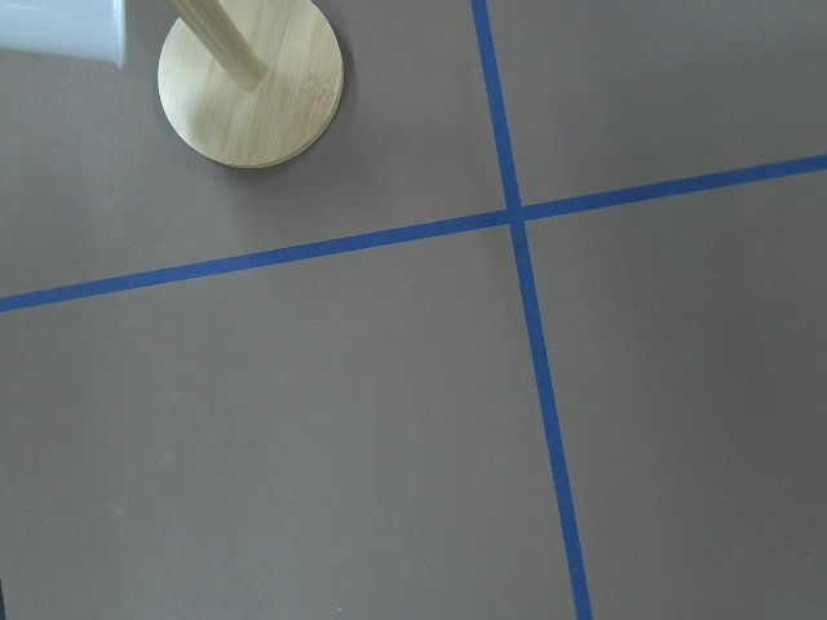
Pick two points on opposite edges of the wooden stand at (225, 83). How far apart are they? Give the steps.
Real span: about 12.5 cm
Opposite edges: (159, 83), (341, 83)
Span in pixels = 341 - 159 = 182 px
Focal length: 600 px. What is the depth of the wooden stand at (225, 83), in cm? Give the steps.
Depth = focal length * real span / span in pixels = 600 * 12.5 / 182 = 41.2 cm
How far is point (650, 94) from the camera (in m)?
0.397
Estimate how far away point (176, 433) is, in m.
0.413
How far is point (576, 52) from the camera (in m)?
0.401
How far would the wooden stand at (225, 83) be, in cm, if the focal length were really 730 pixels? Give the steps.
Depth = focal length * real span / span in pixels = 730 * 12.5 / 182 = 50.1 cm
